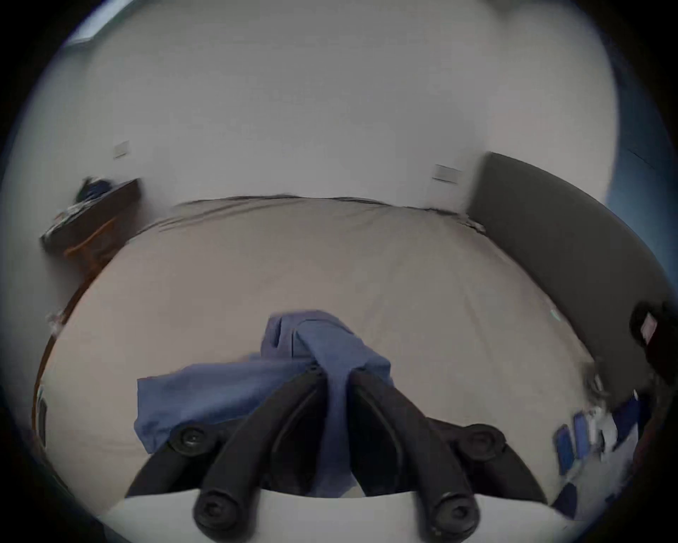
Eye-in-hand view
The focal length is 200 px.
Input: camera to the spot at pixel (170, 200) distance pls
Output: About 93.9 cm.
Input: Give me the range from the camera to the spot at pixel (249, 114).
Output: About 74.4 cm.
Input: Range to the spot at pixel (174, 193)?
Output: About 92.0 cm.
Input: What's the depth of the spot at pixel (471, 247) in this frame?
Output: About 83.6 cm.
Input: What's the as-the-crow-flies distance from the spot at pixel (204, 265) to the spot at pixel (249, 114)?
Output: About 80.3 cm.
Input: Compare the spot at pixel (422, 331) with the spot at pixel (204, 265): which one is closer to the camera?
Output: The spot at pixel (422, 331).
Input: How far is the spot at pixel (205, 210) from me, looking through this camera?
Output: About 87.8 cm.
